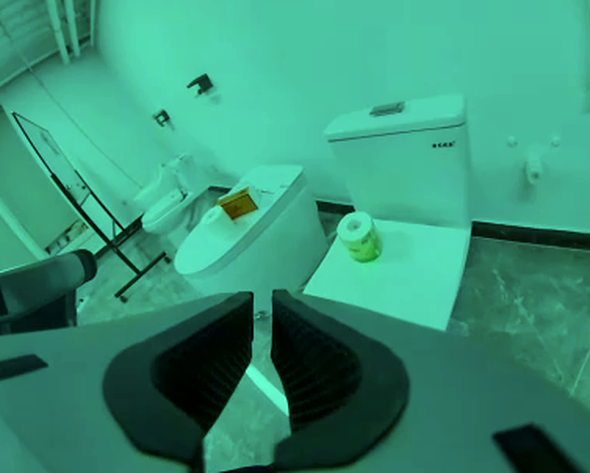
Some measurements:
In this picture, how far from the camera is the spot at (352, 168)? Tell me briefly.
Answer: It's 0.66m away.
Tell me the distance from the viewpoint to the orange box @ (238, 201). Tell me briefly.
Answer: Approximately 0.93m.
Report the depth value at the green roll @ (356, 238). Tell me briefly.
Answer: That's 0.58m.
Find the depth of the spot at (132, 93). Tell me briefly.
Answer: Roughly 2.24m from the viewpoint.
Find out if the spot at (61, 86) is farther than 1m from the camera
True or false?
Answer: True
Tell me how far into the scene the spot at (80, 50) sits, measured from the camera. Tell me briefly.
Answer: About 1.81m from the camera.
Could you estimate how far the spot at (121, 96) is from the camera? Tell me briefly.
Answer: It's roughly 2.41m from the lens.
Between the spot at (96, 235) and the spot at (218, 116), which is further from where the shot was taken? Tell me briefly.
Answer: My answer is the spot at (96, 235).
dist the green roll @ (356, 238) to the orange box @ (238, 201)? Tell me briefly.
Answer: About 0.53m apart.
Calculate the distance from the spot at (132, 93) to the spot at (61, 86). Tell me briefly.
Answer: Around 1.13m, point to point.
